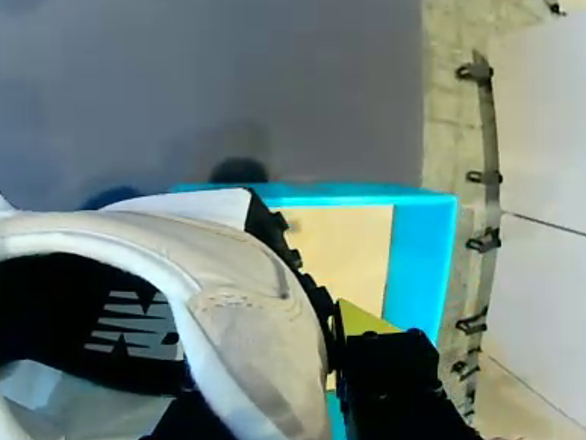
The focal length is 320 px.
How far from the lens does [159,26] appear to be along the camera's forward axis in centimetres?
33.5

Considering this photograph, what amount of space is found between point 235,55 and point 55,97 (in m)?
0.267

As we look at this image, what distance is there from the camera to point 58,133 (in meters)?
0.342

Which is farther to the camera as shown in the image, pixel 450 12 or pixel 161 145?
pixel 450 12

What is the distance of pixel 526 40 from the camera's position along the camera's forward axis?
34.33 inches

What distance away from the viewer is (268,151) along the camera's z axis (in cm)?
40.2

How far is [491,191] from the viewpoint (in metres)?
1.376

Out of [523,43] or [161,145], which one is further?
[523,43]

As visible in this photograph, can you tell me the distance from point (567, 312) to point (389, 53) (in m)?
1.276

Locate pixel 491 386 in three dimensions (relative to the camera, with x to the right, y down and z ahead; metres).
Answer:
(1.122, 1.020, 1.415)

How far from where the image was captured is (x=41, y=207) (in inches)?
14.15

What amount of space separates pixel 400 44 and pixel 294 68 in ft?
0.552

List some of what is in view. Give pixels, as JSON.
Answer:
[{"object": "shoe", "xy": [112, 283]}]

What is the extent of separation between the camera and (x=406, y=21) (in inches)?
15.35

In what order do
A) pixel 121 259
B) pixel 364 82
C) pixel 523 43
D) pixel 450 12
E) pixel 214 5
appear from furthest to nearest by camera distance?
pixel 450 12
pixel 523 43
pixel 364 82
pixel 214 5
pixel 121 259

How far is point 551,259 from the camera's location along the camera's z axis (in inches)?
39.17

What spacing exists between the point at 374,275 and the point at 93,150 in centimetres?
43.8

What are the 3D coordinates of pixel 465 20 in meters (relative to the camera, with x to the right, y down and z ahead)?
(0.836, -0.956, 1.155)
